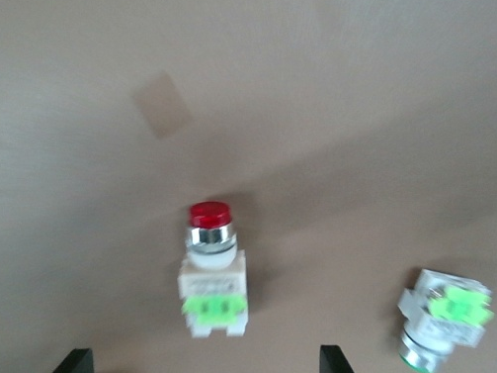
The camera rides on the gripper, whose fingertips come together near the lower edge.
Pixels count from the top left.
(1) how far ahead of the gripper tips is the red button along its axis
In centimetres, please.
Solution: 5.0
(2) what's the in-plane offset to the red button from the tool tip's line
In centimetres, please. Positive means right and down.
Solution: -0.4, -5.6
